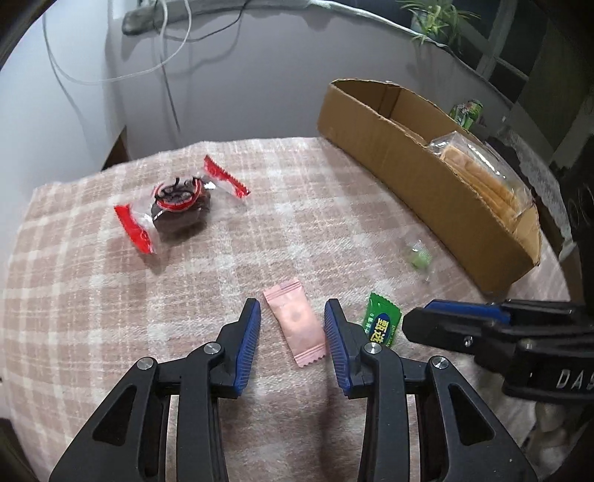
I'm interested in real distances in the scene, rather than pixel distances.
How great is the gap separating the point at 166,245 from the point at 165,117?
525 millimetres

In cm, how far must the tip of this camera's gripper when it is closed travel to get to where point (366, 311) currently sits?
4.6

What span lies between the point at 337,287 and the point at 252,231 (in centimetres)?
6.6

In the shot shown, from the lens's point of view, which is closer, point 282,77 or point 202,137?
point 282,77

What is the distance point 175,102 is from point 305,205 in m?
0.521

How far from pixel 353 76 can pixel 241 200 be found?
0.575m

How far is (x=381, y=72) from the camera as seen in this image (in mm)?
474

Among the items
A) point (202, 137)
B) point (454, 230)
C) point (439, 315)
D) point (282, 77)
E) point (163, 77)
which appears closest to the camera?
point (439, 315)

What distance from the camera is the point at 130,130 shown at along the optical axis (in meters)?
0.443

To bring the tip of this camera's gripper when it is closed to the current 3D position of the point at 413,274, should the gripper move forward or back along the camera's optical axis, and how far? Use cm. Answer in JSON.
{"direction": "forward", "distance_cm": 2.1}

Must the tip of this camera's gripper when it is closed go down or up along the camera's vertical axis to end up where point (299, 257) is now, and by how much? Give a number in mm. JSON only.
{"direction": "up", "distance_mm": 28}

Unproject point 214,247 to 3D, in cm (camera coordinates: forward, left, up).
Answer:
(14.0, 5.0, -0.1)

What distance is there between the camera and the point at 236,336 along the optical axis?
8.8cm

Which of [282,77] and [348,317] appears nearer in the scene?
[348,317]

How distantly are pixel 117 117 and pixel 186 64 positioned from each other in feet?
0.688

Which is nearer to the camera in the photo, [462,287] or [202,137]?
[462,287]

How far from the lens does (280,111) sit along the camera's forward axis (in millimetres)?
545

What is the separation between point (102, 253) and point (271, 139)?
0.608 feet

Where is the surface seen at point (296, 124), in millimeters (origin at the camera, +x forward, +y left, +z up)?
(591, -12, 353)

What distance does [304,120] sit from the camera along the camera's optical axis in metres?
0.586

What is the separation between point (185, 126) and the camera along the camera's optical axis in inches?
19.73

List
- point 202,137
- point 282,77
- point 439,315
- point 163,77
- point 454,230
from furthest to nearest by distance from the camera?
point 202,137 → point 282,77 → point 163,77 → point 454,230 → point 439,315

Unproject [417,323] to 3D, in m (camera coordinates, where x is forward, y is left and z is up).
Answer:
(0.098, -0.062, -0.039)

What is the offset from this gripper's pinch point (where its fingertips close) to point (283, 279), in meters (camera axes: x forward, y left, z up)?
(0.005, 0.005, 0.015)

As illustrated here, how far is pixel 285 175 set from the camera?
183 millimetres

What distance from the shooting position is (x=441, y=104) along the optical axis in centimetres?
58.6

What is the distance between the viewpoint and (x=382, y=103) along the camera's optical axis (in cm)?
25.5
